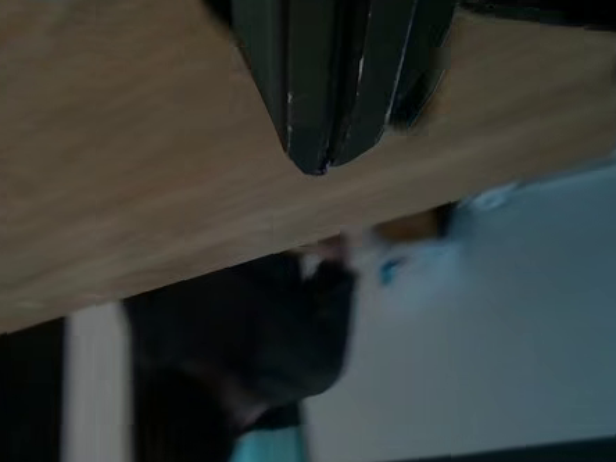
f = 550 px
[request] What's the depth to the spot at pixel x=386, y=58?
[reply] 2.9in.
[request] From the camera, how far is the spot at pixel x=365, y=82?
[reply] 3.1in.
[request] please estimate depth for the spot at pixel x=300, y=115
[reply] 3.4in.
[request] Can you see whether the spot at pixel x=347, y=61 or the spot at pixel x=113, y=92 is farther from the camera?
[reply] The spot at pixel x=113, y=92.
